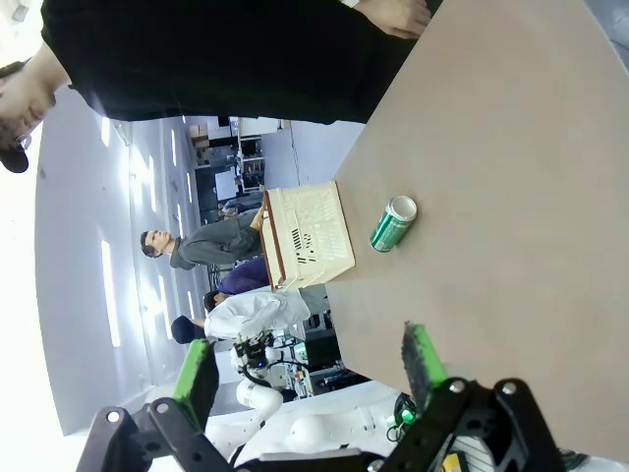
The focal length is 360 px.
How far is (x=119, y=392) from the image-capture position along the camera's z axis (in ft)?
9.15

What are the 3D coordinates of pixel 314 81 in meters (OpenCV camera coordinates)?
(0.000, -0.314, 0.638)

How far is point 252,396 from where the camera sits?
1.21 metres

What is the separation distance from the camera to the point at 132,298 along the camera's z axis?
3.80 meters

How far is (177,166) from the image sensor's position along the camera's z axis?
4914mm

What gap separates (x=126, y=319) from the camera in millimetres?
3483

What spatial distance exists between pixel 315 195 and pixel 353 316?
15.12 inches

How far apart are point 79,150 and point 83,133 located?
239 millimetres

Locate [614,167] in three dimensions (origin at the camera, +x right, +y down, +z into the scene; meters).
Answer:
(0.260, -0.065, 0.220)

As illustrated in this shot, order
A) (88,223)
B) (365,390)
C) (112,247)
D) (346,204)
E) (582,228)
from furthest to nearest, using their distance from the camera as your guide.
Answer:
1. (112,247)
2. (88,223)
3. (365,390)
4. (346,204)
5. (582,228)

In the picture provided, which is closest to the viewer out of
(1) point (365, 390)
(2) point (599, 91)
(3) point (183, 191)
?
(2) point (599, 91)

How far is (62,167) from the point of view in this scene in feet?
7.98

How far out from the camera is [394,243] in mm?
657

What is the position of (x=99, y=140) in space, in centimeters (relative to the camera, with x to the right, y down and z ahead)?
(-239.0, -114.3, 331.7)

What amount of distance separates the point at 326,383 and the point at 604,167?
10.927ft

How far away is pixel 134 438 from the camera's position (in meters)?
0.09

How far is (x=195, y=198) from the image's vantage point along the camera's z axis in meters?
4.94

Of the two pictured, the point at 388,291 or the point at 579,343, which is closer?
the point at 579,343

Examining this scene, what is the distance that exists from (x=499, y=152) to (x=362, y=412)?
0.96 m

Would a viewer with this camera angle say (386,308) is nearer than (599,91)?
No

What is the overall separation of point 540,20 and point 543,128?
0.377 ft

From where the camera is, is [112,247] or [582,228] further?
[112,247]

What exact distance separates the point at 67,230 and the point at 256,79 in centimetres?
268.4
